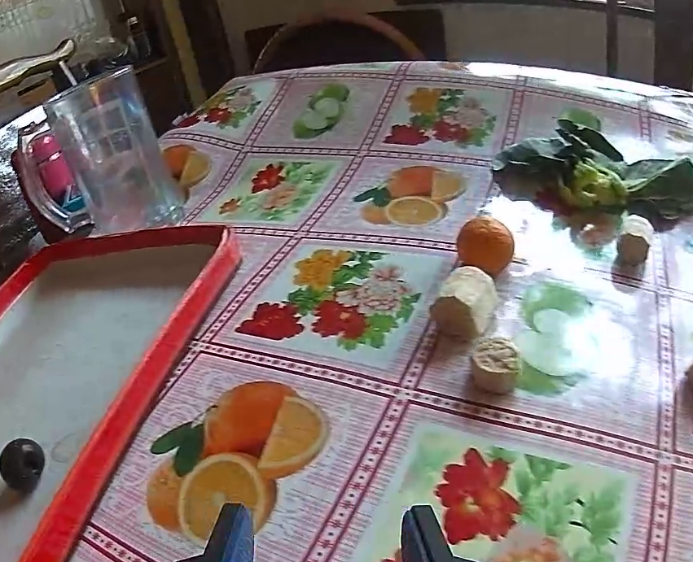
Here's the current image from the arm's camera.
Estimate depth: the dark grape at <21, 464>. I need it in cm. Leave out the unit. 19.8
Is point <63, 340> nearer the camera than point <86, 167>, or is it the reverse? point <63, 340>
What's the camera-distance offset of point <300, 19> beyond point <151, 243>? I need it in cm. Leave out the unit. 133.8
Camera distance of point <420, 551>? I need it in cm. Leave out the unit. 9.1
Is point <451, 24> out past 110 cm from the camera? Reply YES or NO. YES
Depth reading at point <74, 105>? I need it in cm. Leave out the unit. 33.1
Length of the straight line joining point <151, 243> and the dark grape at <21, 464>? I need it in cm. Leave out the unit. 19.4
